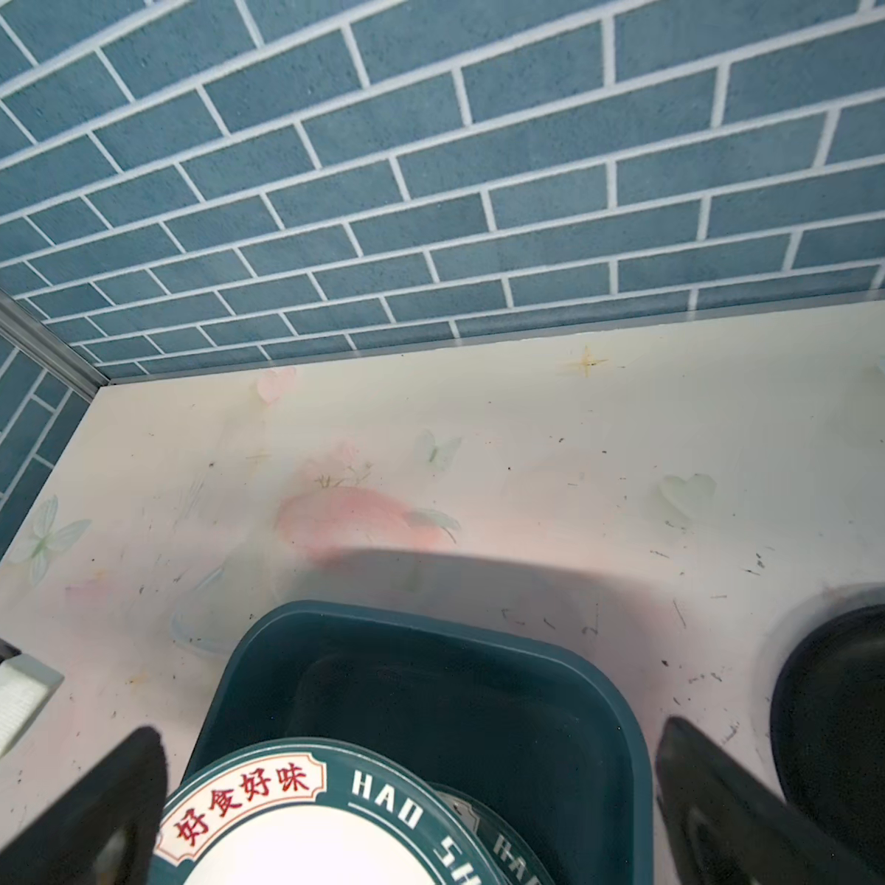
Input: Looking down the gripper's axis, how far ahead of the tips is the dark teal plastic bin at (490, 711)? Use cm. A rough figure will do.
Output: Approx. 16 centimetres.
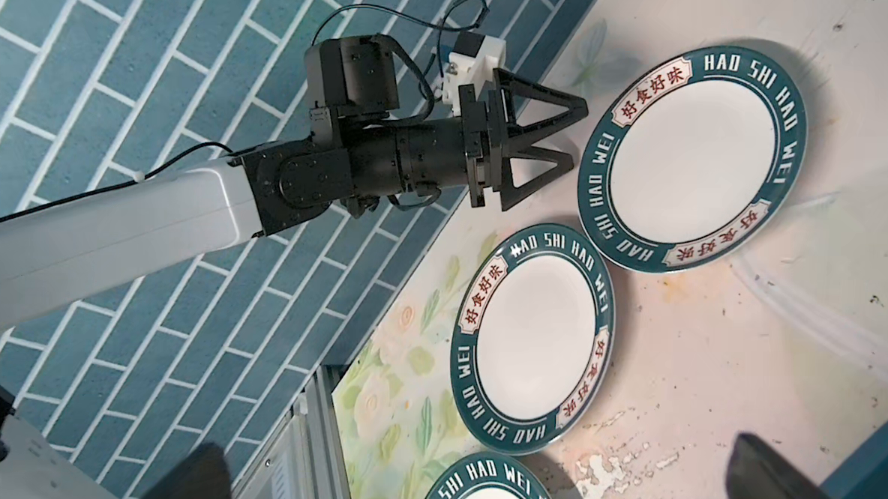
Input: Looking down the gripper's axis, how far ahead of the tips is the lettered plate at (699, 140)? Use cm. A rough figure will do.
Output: Approx. 31 centimetres.
